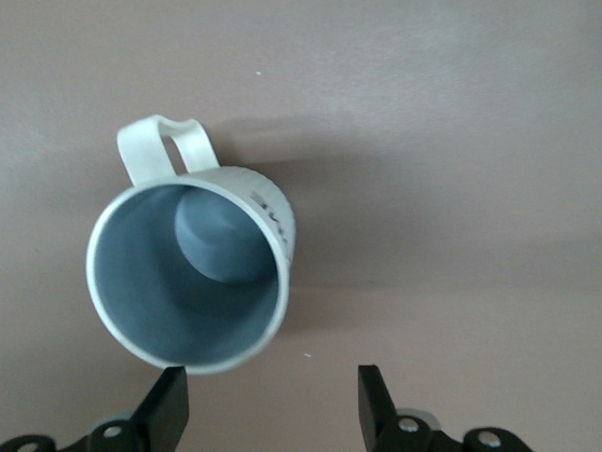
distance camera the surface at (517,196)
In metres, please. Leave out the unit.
0.247

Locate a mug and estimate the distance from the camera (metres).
(190,277), 0.257 metres

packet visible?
No

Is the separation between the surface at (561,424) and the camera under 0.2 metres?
No

